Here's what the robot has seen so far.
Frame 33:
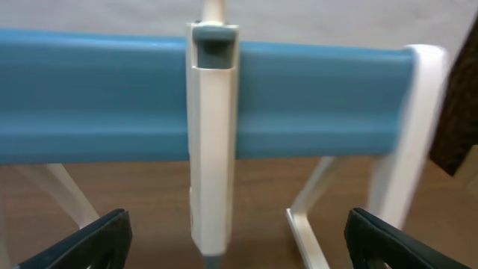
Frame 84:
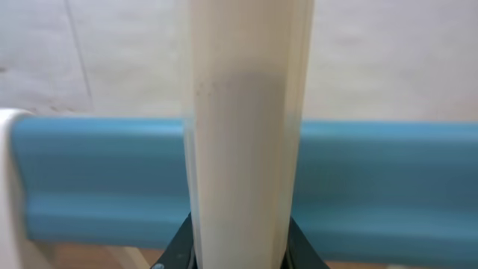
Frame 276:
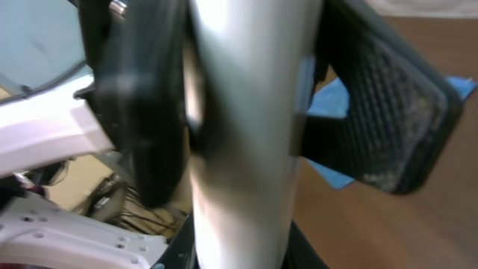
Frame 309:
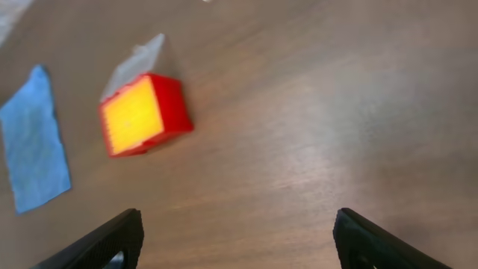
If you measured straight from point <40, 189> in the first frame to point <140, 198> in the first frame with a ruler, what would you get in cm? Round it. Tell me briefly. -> Roughly 16 centimeters.
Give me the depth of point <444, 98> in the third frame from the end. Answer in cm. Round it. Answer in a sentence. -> I'd say 36 centimeters.
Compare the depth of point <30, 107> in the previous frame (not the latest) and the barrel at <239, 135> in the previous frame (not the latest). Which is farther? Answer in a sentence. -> Point <30, 107> in the previous frame (not the latest) is further.
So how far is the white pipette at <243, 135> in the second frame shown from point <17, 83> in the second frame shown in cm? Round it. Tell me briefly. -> 51 centimeters or so.
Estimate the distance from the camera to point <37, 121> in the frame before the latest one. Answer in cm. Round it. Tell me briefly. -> Around 20 centimeters.
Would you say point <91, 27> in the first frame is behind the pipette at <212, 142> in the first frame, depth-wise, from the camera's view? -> yep
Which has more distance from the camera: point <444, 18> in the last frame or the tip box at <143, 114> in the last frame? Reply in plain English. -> The tip box at <143, 114> in the last frame, by depth.
